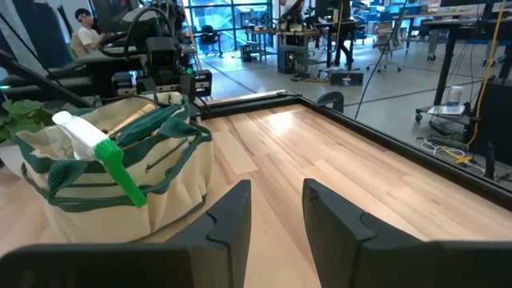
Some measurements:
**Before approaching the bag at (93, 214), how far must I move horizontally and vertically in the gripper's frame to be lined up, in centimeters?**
It's 16.9 centimeters to the left and 9.7 centimeters down in the gripper's frame.

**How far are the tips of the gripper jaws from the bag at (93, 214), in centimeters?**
Looks like 22.7 centimeters.

